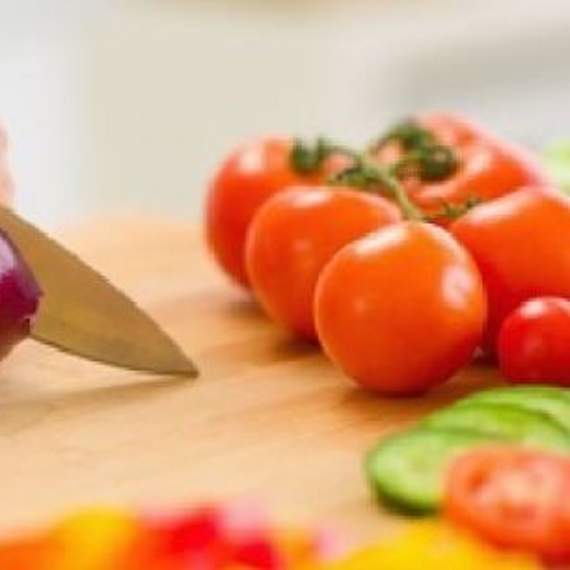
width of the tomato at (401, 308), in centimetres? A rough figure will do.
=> Around 6 cm, I'd say.
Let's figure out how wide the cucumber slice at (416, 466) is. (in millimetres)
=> It measures about 39 mm.
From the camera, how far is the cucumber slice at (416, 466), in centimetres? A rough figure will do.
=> Roughly 128 cm.
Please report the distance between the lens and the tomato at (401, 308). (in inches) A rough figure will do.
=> The depth is 55 in.
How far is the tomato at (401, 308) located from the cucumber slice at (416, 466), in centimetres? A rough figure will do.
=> I'd say 13 cm.
